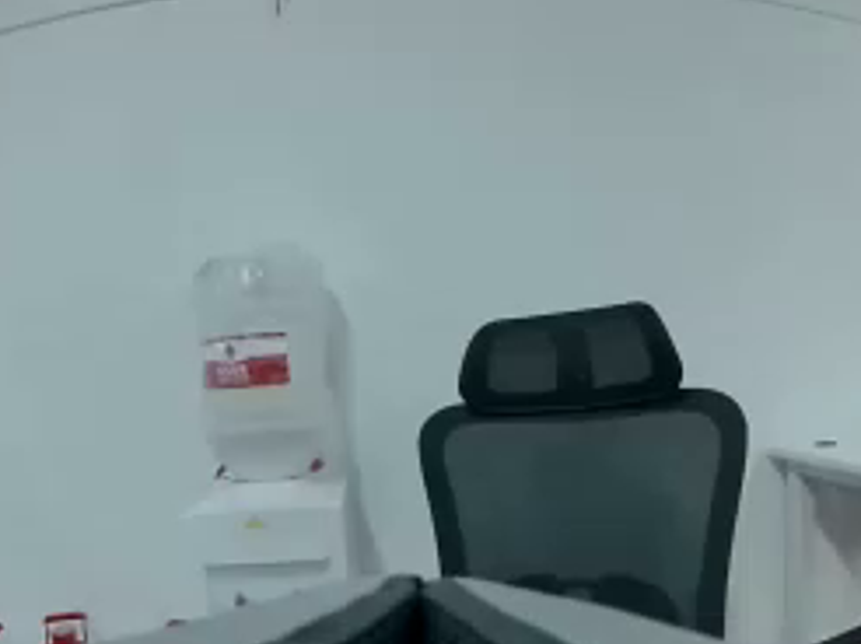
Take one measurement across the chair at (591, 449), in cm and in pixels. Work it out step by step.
Actual size ≈ 51.2 cm
Endpoints: (435, 415), (739, 483)
Size in pixels = √((739 - 435)² + (483 - 415)²) = 312 px
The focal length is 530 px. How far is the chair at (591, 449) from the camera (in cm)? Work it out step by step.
Distance from the camera = focal length · actual size / size in pixels = 530 · 51.2 / 312 = 87.0 cm
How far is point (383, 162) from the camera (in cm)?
131.0
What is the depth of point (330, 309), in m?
1.263
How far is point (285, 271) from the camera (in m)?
1.058
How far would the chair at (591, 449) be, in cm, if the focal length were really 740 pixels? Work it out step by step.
Distance from the camera = focal length · actual size / size in pixels = 740 · 51.2 / 312 = 121.4 cm
